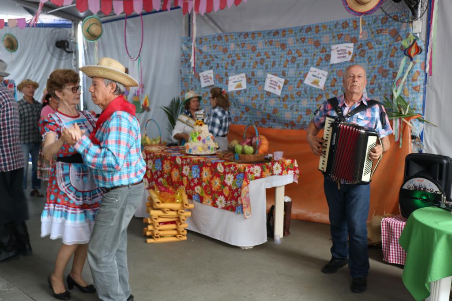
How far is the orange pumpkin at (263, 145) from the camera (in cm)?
420.3
